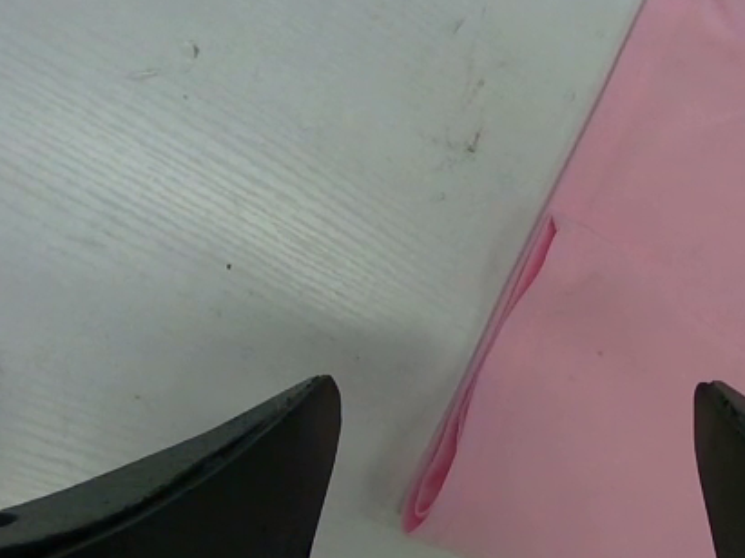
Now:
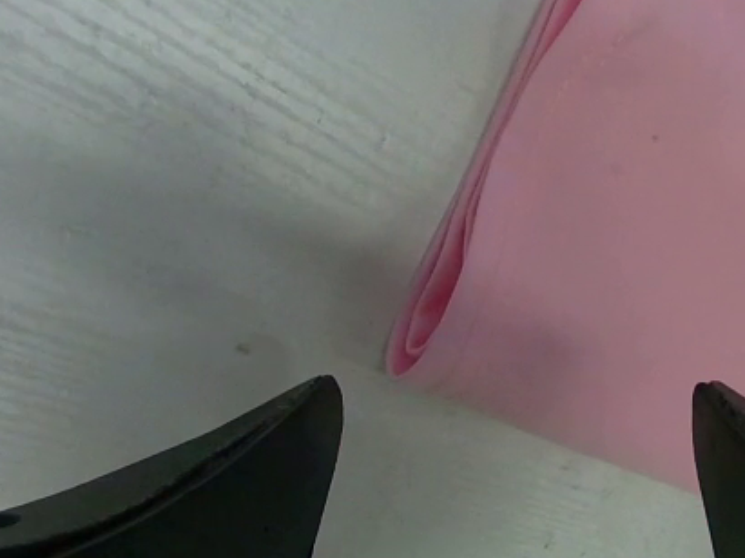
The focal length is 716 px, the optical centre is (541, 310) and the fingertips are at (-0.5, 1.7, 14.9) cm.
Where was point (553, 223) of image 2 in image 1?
[524, 419]
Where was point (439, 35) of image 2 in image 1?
[440, 297]
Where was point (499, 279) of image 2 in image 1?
[484, 460]
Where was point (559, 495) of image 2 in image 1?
out of view
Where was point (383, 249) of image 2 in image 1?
[395, 450]
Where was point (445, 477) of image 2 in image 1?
out of view
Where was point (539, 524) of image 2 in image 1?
out of view
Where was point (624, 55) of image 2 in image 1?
[575, 299]
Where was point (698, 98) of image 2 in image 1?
[633, 323]
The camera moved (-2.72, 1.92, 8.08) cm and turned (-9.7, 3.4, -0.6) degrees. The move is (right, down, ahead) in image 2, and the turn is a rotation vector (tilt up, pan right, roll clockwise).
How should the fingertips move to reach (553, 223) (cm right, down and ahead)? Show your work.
Same point in image 1: (524, 419)
Lens distortion: small
Without the rotation = (524, 419) rotated by (9.7, -3.4, 0.6) degrees = (481, 297)
Disparity in y = 297 - 223 = 74 px
Pixels from centre = 297 - 310 = -13 px
Depth = (focal length * move down - pixels from centre * move ahead) / disparity = (716 * 1.92 - (-13) * 8.08) / 74 = (1374.72 - (-105.04)) / 74 = 1479.76 / 74 = 20.0 cm
Right of the camera = (x - centre x) * depth / focal length = (553 - 541) * 20.0 / 716 = 0.3 cm
Down from the camera = (y - centre y) * depth / focal length = (223 - 310) * 20.0 / 716 = -2.4 cm
From the fingertips = (right, down, depth) - fingertips = (0.3, -2.4, 20.0) - (-0.5, 1.7, 14.9) = (0.8, -4.1, 5.1) cm
Between the fingers? no
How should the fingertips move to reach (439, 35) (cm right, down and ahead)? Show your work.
Same point in image 1: (440, 297)
Lens distortion: small
Without the rotation = (440, 297) rotated by (9.7, -3.4, 0.6) degrees = (395, 172)
Disparity in y = 172 - 35 = 137 px
Pixels from centre = 172 - 310 = -138 px
Depth = (focal length * move down - pixels from centre * move ahead) / disparity = (716 * 1.92 - (-138) * 8.08) / 137 = (1374.72 - (-1115.04)) / 137 = 2489.76 / 137 = 18.2 cm
Right of the camera = (x - centre x) * depth / focal length = (439 - 541) * 18.2 / 716 = -2.6 cm
Down from the camera = (y - centre y) * depth / focal length = (35 - 310) * 18.2 / 716 = -7.0 cm
From the fingertips = (right, down, depth) - fingertips = (-2.6, -7.0, 18.2) - (-0.5, 1.7, 14.9) = (-2.1, -8.7, 3.3) cm
Between the fingers? no
